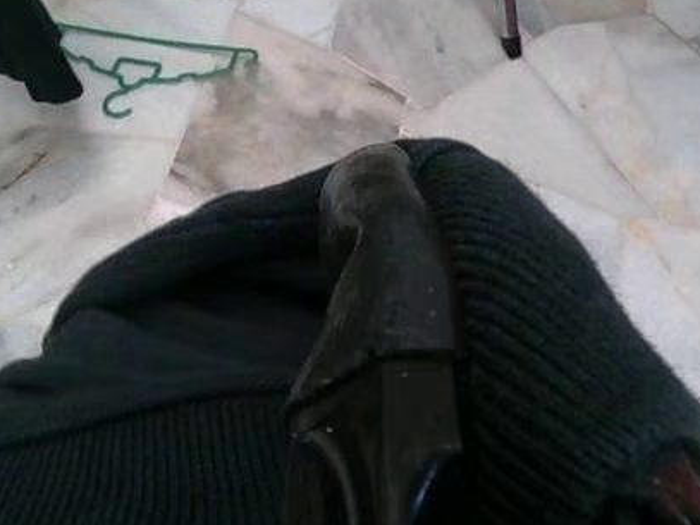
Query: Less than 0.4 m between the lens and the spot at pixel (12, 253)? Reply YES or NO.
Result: NO
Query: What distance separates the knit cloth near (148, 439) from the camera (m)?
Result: 0.092 m
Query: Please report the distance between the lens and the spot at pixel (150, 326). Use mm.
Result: 133 mm
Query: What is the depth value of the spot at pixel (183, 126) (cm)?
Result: 97.3 cm
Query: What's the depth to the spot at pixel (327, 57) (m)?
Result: 1.023 m
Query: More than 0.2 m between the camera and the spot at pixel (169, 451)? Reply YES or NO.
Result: NO
